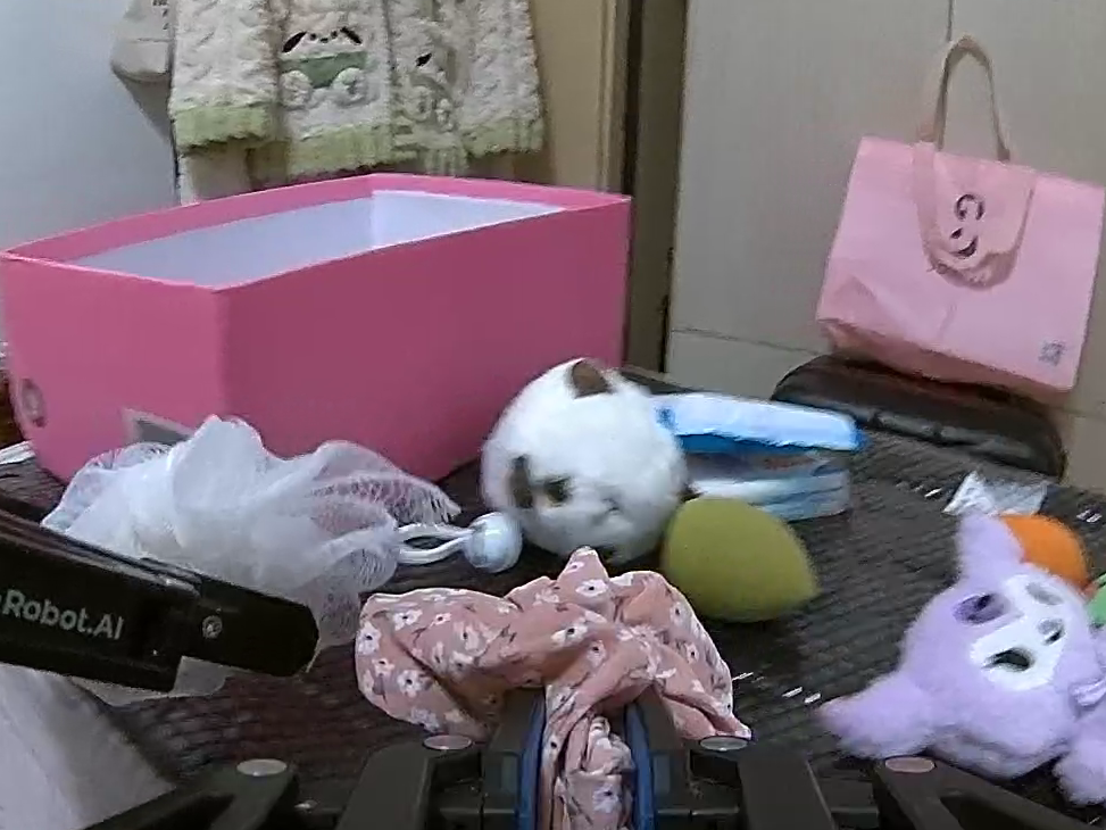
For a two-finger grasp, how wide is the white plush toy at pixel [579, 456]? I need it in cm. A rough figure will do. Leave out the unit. 7
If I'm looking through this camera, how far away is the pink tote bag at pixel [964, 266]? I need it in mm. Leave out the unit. 863
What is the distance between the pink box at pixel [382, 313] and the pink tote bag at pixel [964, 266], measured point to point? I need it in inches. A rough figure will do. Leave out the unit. 31
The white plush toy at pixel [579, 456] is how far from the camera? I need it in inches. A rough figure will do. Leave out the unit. 11
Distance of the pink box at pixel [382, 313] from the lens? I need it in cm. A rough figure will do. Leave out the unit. 31
